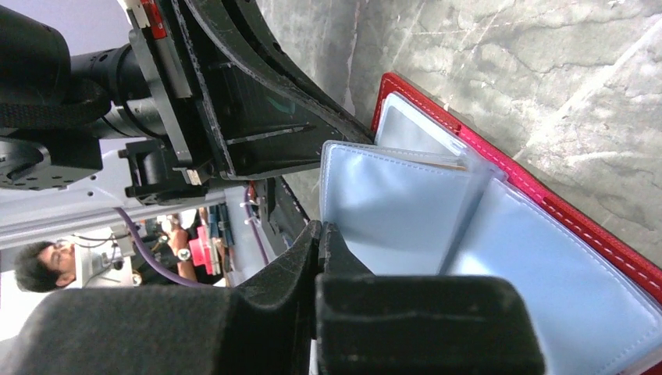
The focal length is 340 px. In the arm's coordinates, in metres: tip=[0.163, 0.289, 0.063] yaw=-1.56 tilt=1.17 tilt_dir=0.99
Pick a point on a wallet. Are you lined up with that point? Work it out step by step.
Wallet: at (437, 207)
Spot straight below the gripper: (421, 206)
Error right in the picture: about 0.033 m
Error up in the picture: about 0.017 m
Picture right, in the arm's axes = (cos(yaw), sin(yaw)) = (cos(-1.56), sin(-1.56)) = (0.011, -1.000)
Picture up, in the arm's axes = (-sin(yaw), cos(yaw)) = (1.000, 0.011)
Move = error right * picture right + error up * picture up = 0.033 * (0.011, -1.000) + 0.017 * (1.000, 0.011) = (0.017, -0.033) m
Goal = tip + move = (0.163, 0.289) + (0.017, -0.033) = (0.180, 0.256) m
Distance to move = sqrt(0.017^2 + (-0.033)^2) = 0.037 m
Lined up (within 0.02 m)? 0.037 >= 0.02, so no
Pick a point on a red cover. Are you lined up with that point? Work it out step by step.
Red cover: at (642, 271)
Spot straight below the gripper: (421, 206)
Error right in the picture: about 0.089 m
Error up in the picture: about 0.014 m, ignoring height (the point only appears below the landing spot because of the viewpoint)
Picture right, in the arm's axes = (cos(yaw), sin(yaw)) = (cos(-1.56), sin(-1.56)) = (0.011, -1.000)
Picture up, in the arm's axes = (-sin(yaw), cos(yaw)) = (1.000, 0.011)
Move = error right * picture right + error up * picture up = 0.089 * (0.011, -1.000) + 0.014 * (1.000, 0.011) = (0.015, -0.089) m
Goal = tip + move = (0.163, 0.289) + (0.015, -0.089) = (0.178, 0.200) m
Distance to move = sqrt(0.015^2 + (-0.089)^2) = 0.090 m
Lined up (within 0.02 m)? 0.090 >= 0.02, so no
